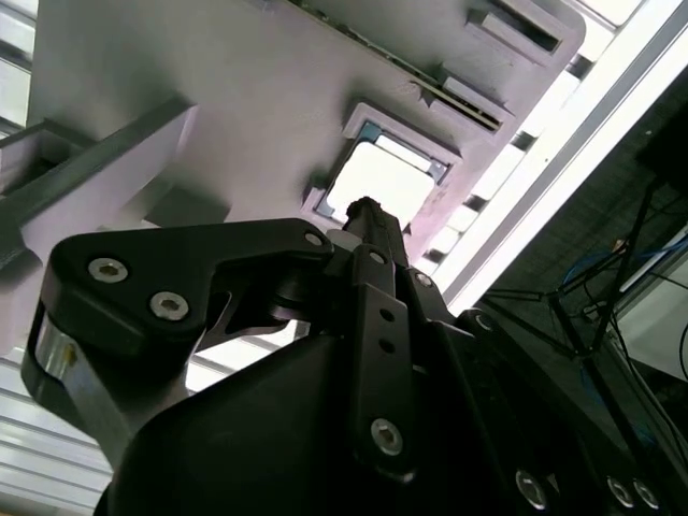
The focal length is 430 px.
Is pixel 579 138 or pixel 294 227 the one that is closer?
pixel 294 227

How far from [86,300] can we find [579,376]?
1699 millimetres

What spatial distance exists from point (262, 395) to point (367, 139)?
150mm

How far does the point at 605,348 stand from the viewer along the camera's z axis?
3.239ft

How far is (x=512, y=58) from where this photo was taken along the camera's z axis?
188 millimetres

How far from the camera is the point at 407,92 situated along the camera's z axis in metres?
0.198

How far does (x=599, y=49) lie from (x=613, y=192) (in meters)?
1.102

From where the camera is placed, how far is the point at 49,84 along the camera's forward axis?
205 mm

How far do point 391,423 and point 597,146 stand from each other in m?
0.206

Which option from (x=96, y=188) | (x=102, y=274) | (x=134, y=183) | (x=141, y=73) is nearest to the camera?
(x=102, y=274)

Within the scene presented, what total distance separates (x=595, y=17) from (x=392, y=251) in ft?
0.468

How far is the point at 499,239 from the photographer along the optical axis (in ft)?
0.808

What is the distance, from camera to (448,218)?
0.235 metres

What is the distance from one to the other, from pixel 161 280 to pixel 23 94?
0.674 feet

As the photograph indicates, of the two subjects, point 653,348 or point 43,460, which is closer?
point 43,460

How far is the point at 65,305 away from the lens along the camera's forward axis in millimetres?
71

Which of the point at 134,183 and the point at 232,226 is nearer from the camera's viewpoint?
the point at 232,226

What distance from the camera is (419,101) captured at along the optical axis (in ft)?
0.653

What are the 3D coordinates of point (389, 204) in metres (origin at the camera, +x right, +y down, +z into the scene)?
(0.023, -0.025, 0.213)

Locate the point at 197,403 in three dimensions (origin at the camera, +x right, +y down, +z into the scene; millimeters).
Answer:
(-22, 23, 65)

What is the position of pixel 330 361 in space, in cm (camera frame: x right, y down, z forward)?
(-0.2, 2.1, 8.5)

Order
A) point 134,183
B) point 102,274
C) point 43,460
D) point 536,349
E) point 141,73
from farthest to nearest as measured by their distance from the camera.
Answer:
point 536,349 → point 43,460 → point 141,73 → point 134,183 → point 102,274

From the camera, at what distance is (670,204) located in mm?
1101
